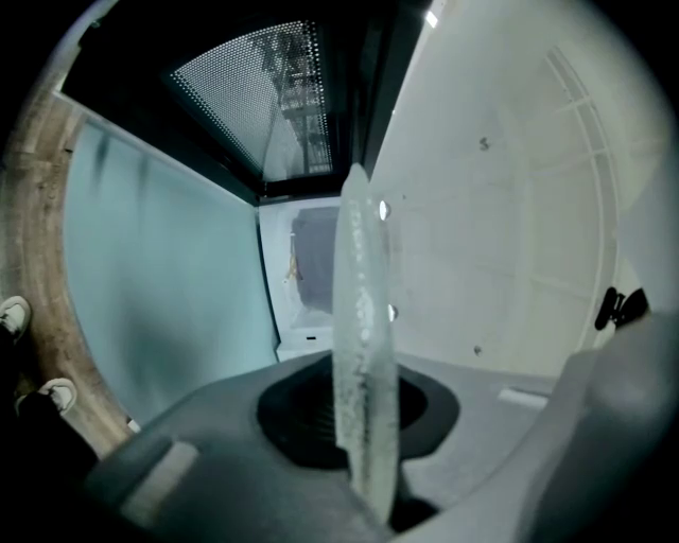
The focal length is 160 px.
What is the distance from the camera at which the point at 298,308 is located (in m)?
0.431

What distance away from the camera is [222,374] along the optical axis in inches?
7.80

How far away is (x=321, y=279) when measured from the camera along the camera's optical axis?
1.392 ft

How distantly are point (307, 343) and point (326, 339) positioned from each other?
4.9 cm

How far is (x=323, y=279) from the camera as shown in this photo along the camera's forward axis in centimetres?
42.4

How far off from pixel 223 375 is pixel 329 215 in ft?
1.294

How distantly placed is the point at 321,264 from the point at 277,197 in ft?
0.641

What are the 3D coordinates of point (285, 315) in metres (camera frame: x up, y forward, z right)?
(-0.120, 0.395, -0.156)

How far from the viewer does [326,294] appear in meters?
0.428

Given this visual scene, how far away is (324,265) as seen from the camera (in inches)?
16.42

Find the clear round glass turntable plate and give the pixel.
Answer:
[359, 285]

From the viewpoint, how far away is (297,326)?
15.62 inches

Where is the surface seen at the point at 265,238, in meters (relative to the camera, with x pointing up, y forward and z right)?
(0.075, 0.355, -0.190)

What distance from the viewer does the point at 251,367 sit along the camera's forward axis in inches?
11.44
